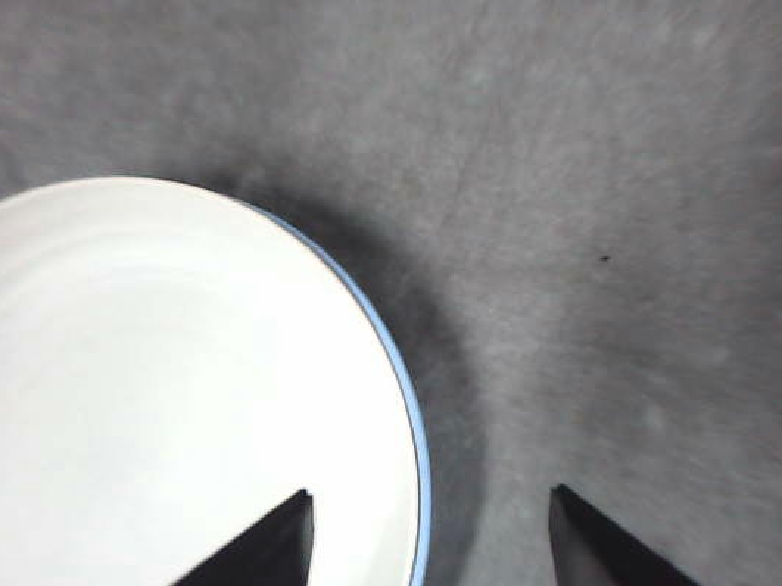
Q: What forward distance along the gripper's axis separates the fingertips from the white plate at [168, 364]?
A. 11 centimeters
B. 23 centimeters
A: A. 11 centimeters
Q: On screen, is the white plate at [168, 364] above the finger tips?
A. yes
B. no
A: A. yes
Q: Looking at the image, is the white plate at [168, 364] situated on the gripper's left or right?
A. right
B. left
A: B. left
